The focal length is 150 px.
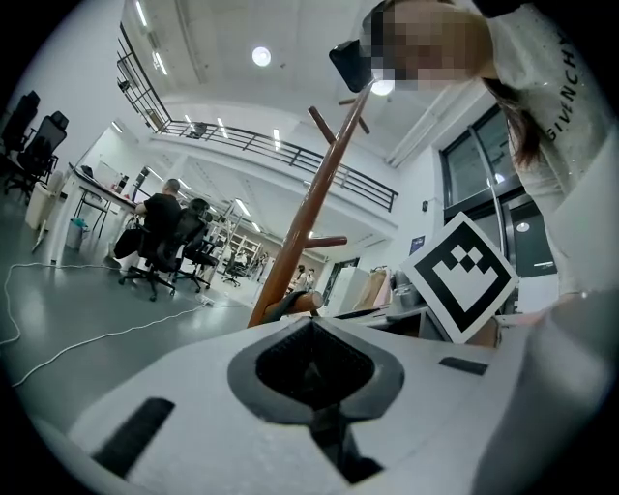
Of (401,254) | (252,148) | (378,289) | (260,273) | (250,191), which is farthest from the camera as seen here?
(260,273)

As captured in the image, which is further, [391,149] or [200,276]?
[391,149]

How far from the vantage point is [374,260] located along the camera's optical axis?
3.113 metres

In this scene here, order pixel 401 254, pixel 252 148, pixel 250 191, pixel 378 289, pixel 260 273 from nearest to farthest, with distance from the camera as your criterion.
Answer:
pixel 378 289 → pixel 401 254 → pixel 252 148 → pixel 250 191 → pixel 260 273

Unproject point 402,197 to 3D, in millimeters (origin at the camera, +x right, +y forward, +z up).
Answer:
(2009, 2775, 1046)

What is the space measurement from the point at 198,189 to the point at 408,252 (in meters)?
6.794

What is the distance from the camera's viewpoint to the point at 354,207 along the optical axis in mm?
2696

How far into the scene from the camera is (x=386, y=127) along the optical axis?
8.933ft

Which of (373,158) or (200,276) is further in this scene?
(373,158)

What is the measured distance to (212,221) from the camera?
87.10 inches

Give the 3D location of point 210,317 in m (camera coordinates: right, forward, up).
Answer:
(-1.093, 1.320, -0.789)

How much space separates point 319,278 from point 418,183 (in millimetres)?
4459

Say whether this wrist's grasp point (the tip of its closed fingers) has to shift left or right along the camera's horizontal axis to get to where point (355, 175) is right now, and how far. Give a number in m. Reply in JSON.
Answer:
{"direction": "right", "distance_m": 1.023}

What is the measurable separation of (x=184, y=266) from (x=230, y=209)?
128.8 cm

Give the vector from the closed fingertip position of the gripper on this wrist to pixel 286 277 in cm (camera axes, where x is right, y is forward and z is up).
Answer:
(-3.7, 6.5, 1.4)

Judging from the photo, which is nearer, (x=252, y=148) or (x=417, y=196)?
(x=417, y=196)

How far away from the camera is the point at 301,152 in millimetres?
3025

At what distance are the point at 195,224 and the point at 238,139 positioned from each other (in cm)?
298.5

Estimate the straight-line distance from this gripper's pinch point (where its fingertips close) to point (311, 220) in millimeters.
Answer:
119

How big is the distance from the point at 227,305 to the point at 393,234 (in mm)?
3193

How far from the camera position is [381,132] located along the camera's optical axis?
2893 millimetres

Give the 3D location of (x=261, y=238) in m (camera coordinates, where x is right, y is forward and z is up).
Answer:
(-2.118, 6.170, 0.326)

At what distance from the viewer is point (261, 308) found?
16.4 centimetres

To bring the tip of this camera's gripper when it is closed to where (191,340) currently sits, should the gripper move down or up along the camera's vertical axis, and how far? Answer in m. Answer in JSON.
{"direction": "down", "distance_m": 0.694}

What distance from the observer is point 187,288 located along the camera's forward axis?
1.608m

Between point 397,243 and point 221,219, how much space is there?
3225mm

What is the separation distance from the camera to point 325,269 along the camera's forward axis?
5.668 m
